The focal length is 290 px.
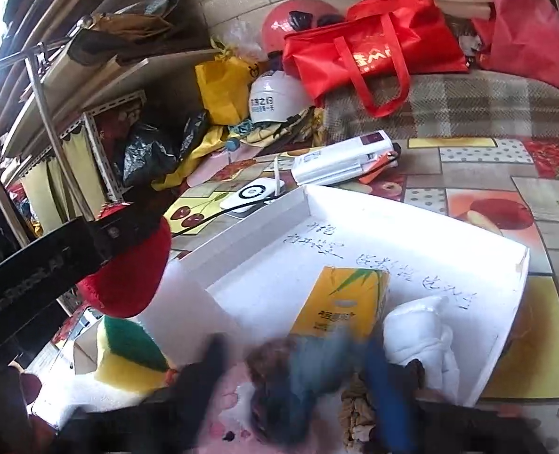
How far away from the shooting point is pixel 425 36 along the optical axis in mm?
449

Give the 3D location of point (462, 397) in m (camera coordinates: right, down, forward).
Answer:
(0.106, 0.095, 0.121)

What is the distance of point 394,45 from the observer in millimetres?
470

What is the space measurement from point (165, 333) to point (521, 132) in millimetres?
713

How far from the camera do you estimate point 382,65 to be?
511 mm

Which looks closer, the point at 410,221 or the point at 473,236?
the point at 473,236

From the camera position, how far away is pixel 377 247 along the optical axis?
261 millimetres

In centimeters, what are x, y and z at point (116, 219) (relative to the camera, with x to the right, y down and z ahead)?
(-7.4, -0.6, 11.8)

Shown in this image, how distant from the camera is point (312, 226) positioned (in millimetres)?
325

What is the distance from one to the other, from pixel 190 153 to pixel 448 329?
35.41 inches

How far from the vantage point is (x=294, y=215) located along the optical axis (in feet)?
1.089

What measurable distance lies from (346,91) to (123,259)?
0.621m

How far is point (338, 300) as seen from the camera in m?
0.182

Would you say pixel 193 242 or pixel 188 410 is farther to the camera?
pixel 193 242

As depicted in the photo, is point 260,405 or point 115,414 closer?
point 115,414

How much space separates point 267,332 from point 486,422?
0.176 meters

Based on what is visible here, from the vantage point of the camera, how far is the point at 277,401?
118mm

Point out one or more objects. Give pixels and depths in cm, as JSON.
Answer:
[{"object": "pink plush toy", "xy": [251, 444], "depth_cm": 10.4}, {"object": "tray floor", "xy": [423, 287], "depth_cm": 20.5}, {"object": "plush apple", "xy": [128, 274], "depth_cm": 12.6}, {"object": "yellow printed packet", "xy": [345, 303], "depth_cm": 17.7}, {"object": "white rolled cloth", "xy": [423, 337], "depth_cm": 13.1}]
